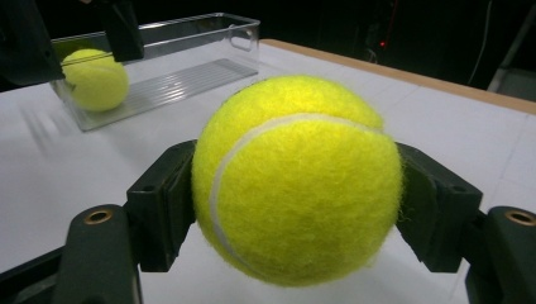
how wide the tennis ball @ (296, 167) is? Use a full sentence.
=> Side to side, the width of the tennis ball @ (296, 167) is about 2.1 in.
